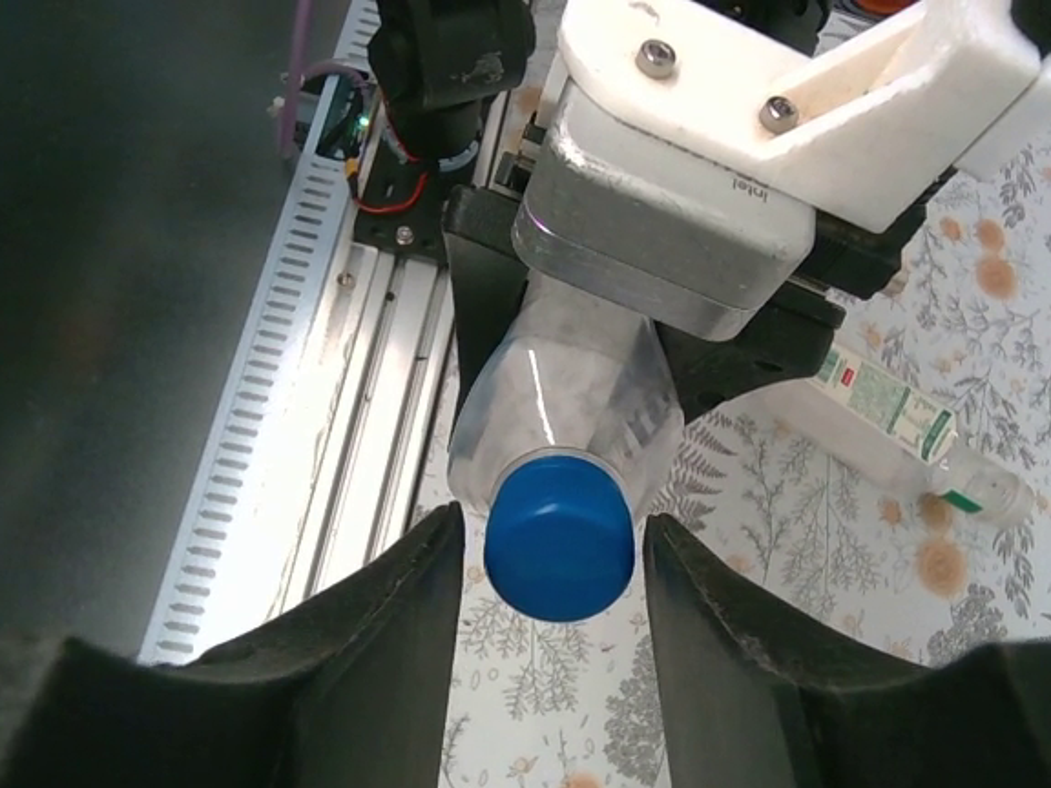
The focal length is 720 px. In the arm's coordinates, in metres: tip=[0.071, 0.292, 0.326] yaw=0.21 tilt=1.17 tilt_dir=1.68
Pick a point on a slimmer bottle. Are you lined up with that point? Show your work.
Slimmer bottle: pixel (896, 424)
Going straight down, the gripper lands at: (553, 527)
Offset right in the image ≈ 0.286 m
Offset up in the image ≈ 0.119 m
Image right, in the arm's axes = (cos(yaw), sin(yaw)) = (cos(0.21), sin(0.21)) = (0.978, 0.208)
Image up, in the arm's axes = (-sin(yaw), cos(yaw)) = (-0.208, 0.978)
Move = offset right · image right + offset up · image up = 0.286 · (0.978, 0.208) + 0.119 · (-0.208, 0.978) = (0.255, 0.176) m
Goal = tip + move = (0.071, 0.292) + (0.255, 0.176) = (0.326, 0.468) m
Length of the move = √(0.255² + 0.176²) = 0.310 m
Lined up (within 0.02 m)? 0.310 ≥ 0.02, so no
